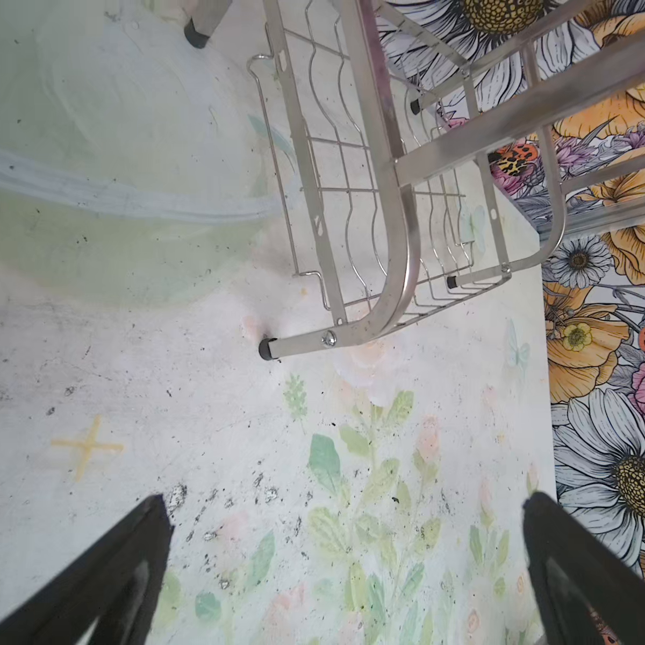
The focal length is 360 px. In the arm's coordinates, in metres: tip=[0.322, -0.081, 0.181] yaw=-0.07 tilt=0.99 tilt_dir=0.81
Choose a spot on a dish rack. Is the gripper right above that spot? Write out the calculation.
Dish rack: pixel (381, 157)
Where the gripper would land: (142, 456)
Gap right in the image ≈ 0.045 m
Gap up in the image ≈ 0.133 m
Image right, in the arm's axes = (cos(yaw), sin(yaw)) = (cos(-0.07), sin(-0.07)) = (0.998, -0.070)
Image up, in the arm's axes = (-sin(yaw), cos(yaw)) = (0.070, 0.998)
Move = gap right × image right + gap up × image up = 0.045 × (0.998, -0.070) + 0.133 × (0.070, 0.998) = (0.054, 0.130) m
New position = tip + move = (0.322, -0.081) + (0.054, 0.130) = (0.376, 0.049) m
Distance to move = √(0.054² + 0.130²) = 0.141 m
Lined up (within 0.02 m)? 0.141 ≥ 0.02, so no
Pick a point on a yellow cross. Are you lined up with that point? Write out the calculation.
Yellow cross: pixel (87, 444)
Where the gripper would land: (142, 456)
Gap right in the image ≈ -0.028 m
Gap up in the image ≈ 0.008 m
Image right, in the arm's axes = (cos(yaw), sin(yaw)) = (cos(-0.07), sin(-0.07)) = (0.998, -0.070)
Image up, in the arm's axes = (-sin(yaw), cos(yaw)) = (0.070, 0.998)
Move = gap right × image right + gap up × image up = -0.028 × (0.998, -0.070) + 0.008 × (0.070, 0.998) = (-0.027, 0.010) m
New position = tip + move = (0.322, -0.081) + (-0.027, 0.010) = (0.295, -0.071) m
Distance to move = √((-0.027)² + 0.010²) = 0.029 m
Lined up (within 0.02 m)? 0.029 ≥ 0.02, so no
